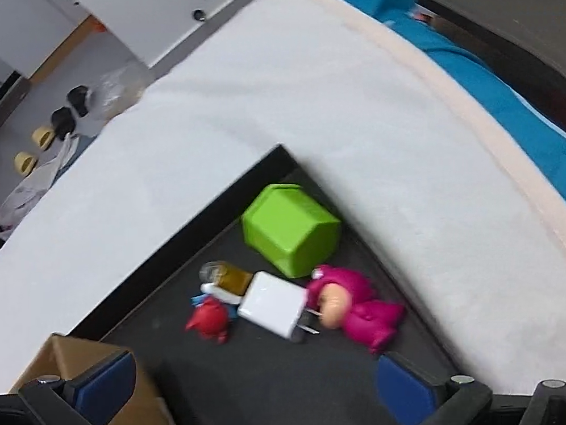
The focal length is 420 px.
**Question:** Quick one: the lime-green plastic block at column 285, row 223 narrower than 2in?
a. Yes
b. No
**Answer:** b. No

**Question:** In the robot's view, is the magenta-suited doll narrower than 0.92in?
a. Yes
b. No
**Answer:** b. No

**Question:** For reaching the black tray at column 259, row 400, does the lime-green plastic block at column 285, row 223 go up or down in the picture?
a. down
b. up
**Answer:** a. down

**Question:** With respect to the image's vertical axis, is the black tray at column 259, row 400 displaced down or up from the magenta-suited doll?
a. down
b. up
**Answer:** a. down

